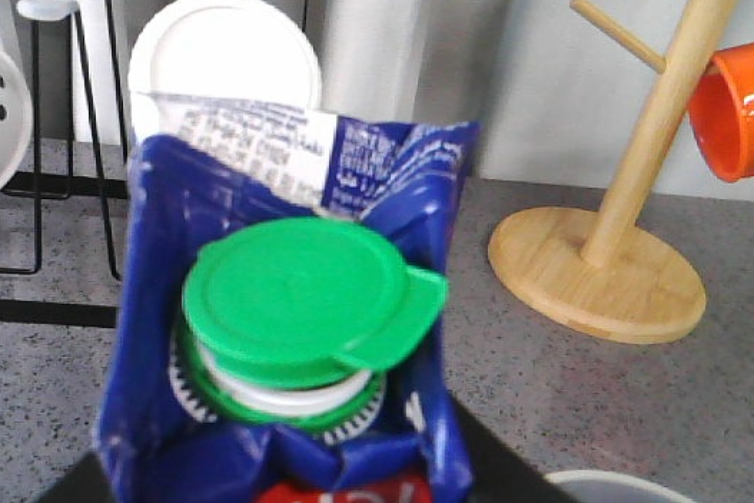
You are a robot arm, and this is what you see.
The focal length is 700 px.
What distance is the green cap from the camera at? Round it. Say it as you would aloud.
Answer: Nine centimetres
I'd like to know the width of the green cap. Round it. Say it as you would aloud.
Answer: Three centimetres
